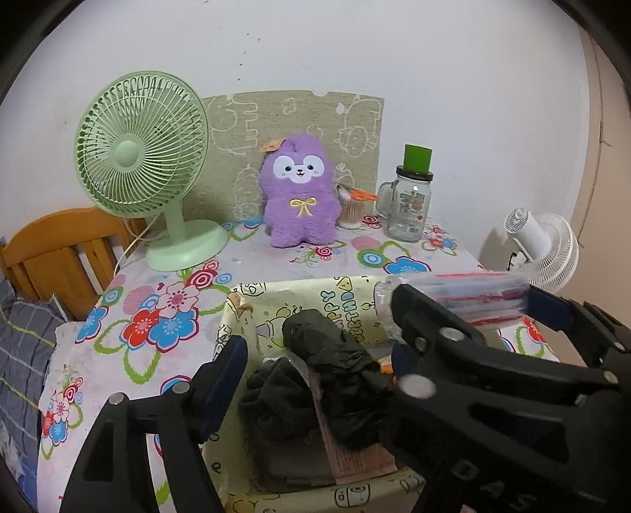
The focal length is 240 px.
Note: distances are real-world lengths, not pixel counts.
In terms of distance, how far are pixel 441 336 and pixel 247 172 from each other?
0.50 m

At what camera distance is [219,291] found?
32.2 centimetres

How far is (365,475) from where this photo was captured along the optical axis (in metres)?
0.10

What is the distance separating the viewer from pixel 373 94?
39.9 cm

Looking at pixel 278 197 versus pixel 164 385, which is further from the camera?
pixel 278 197

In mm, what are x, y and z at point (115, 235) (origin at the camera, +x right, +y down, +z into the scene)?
(-520, -103, 455)

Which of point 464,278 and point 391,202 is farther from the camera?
point 391,202

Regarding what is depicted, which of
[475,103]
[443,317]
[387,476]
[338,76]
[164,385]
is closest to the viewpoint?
[443,317]

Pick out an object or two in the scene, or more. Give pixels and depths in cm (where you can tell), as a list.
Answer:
- glass jar (410, 205)
- table (165, 315): 27.7 cm
- blue checked cloth (19, 355)
- wooden chair (51, 252)
- purple plush (299, 197): 39.3 cm
- green fan (142, 158): 21.6 cm

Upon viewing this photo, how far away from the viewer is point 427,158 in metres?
0.37

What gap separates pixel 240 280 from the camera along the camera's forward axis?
0.34 m

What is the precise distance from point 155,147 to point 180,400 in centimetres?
29.8

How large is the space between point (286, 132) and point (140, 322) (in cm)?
43.1

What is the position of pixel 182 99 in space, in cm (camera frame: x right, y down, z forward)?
(-16.8, -21.8, 20.6)

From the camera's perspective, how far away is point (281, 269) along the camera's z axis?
0.37 metres

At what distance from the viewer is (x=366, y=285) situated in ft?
0.63

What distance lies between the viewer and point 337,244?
0.43 m

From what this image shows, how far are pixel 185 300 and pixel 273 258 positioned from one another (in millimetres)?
157
